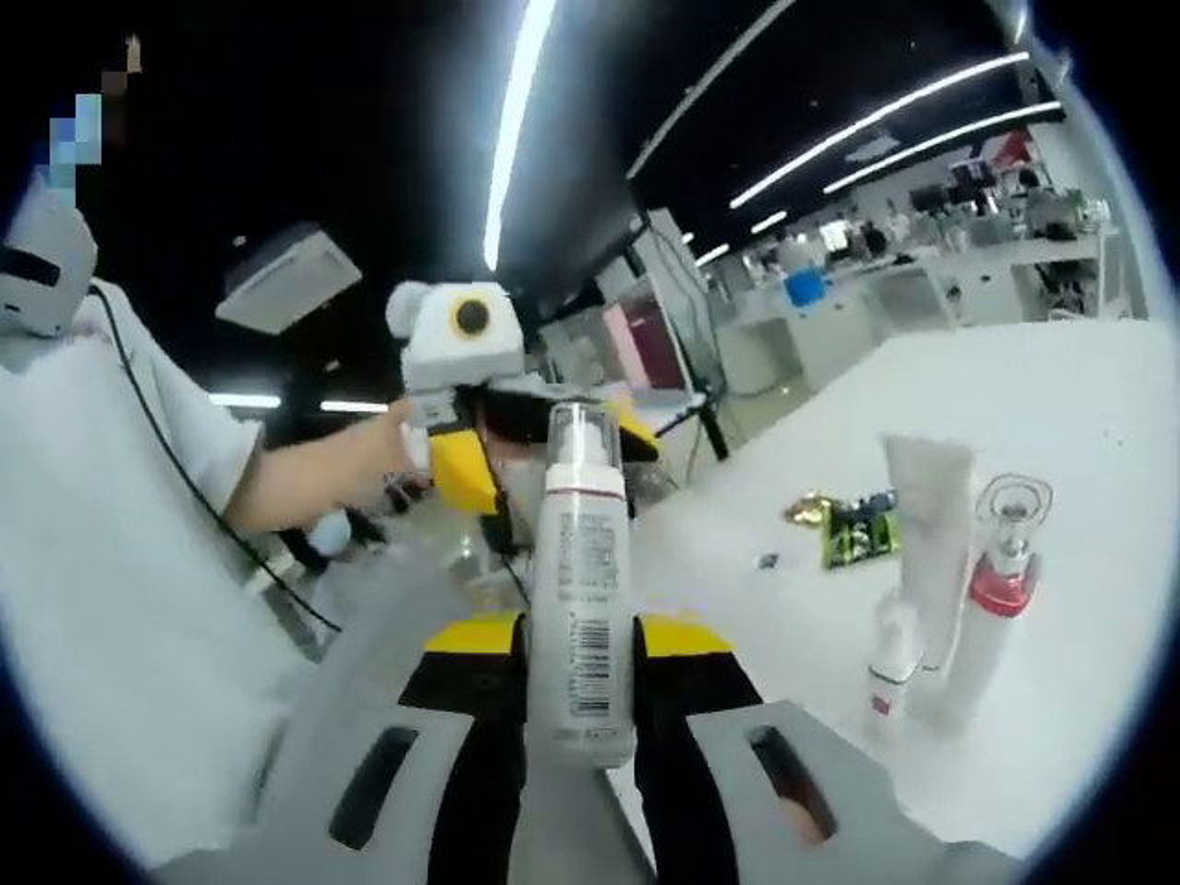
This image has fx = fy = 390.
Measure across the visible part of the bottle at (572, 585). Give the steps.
Physical span: about 2.7 cm
Edges: (533, 585), (629, 585)
Span in the image = 629 - 533 = 96 px
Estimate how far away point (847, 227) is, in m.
3.424
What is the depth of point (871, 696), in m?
0.177
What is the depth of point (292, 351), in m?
3.172
